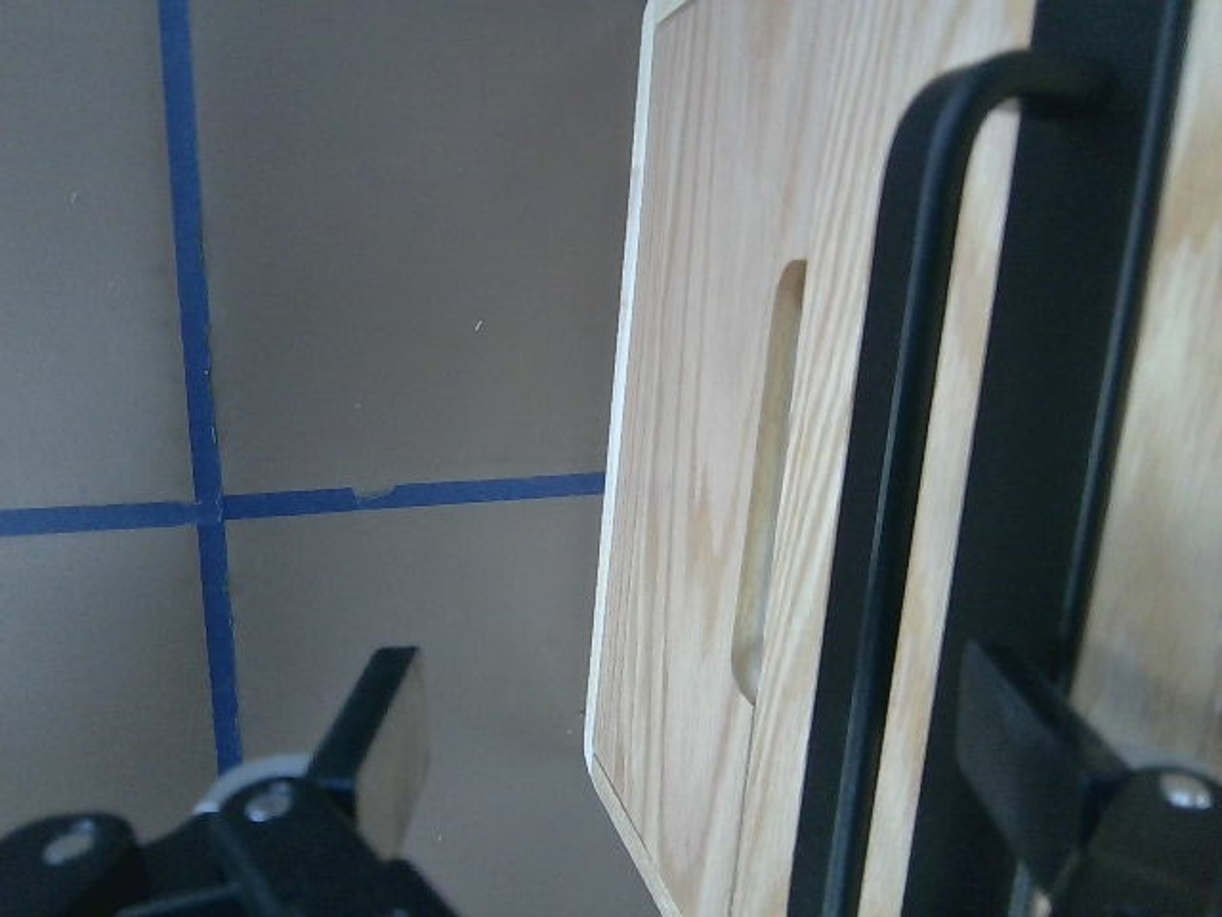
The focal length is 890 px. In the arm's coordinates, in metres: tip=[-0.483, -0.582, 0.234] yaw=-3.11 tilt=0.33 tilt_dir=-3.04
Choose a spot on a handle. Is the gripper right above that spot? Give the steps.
Handle: pixel (930, 148)
Where the gripper would land: (486, 454)
Error right in the image ≈ 0.028 m
Error up in the image ≈ 0.086 m
Image right, in the arm's axes = (cos(yaw), sin(yaw)) = (cos(-3.11), sin(-3.11)) = (-1.000, -0.032)
Image up, in the arm's axes = (-sin(yaw), cos(yaw)) = (0.032, -1.000)
Move = error right · image right + error up · image up = 0.028 · (-1.000, -0.032) + 0.086 · (0.032, -1.000) = (-0.025, -0.087) m
Goal = tip + move = (-0.483, -0.582) + (-0.025, -0.087) = (-0.508, -0.669) m
Distance to move = √((-0.025)² + (-0.087)²) = 0.091 m
Lined up (within 0.02 m)? 0.091 ≥ 0.02, so no
